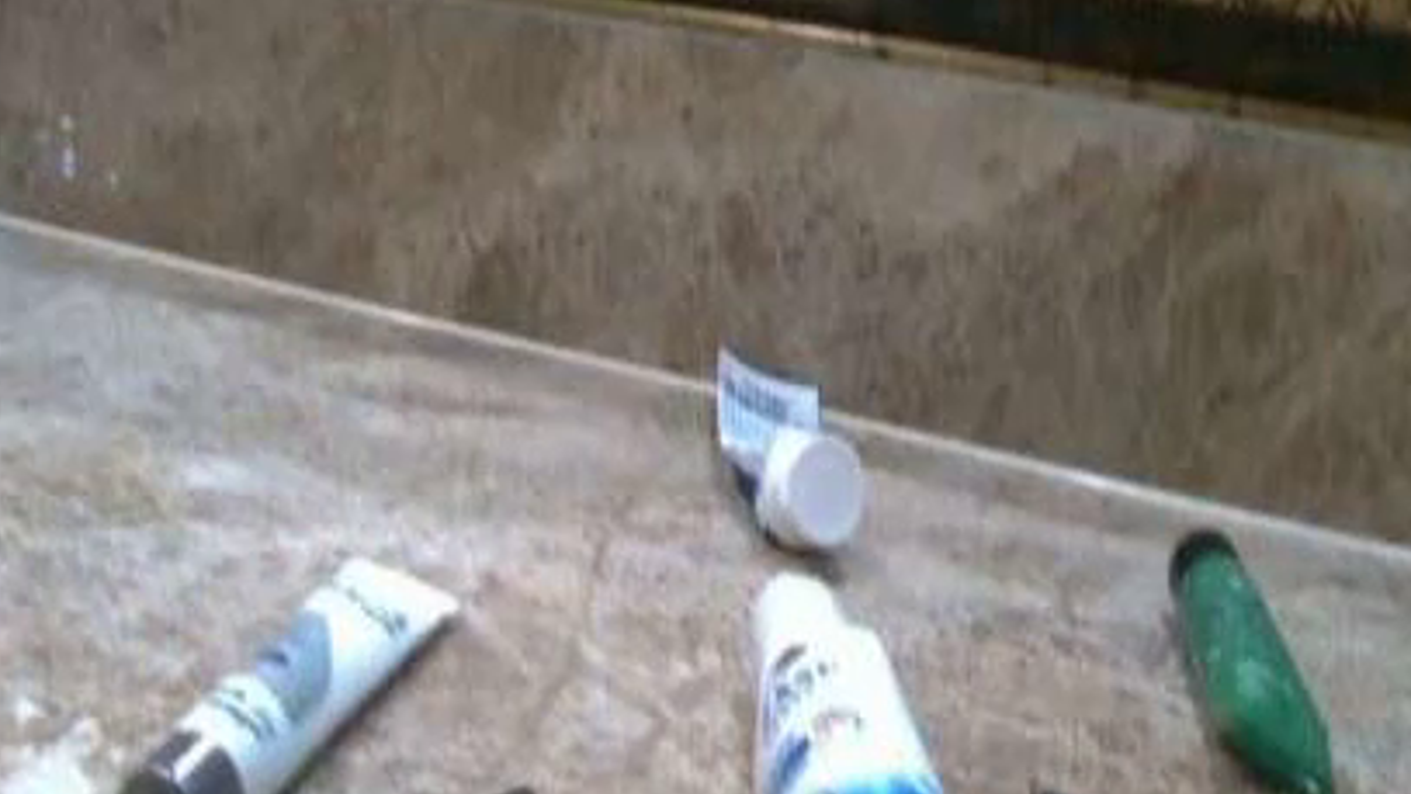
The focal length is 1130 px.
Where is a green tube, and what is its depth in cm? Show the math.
Pixel: (1249, 684)
Endpoints: (1202, 702), (1292, 657)
Size in the image = √((1292 - 1202)² + (702 - 657)²) = 101 px
Actual size ≈ 2.8 cm
Distance = focal length × actual size / size in the image = 1130 × 2.8 / 101 = 31.3 cm
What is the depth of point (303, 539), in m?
0.369
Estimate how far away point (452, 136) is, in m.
0.552
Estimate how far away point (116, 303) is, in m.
0.542
